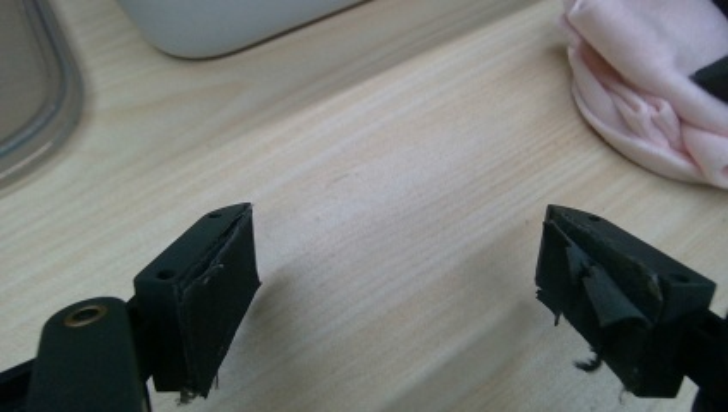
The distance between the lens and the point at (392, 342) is 100mm.
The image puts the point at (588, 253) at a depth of 72mm.
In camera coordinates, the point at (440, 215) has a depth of 119mm.
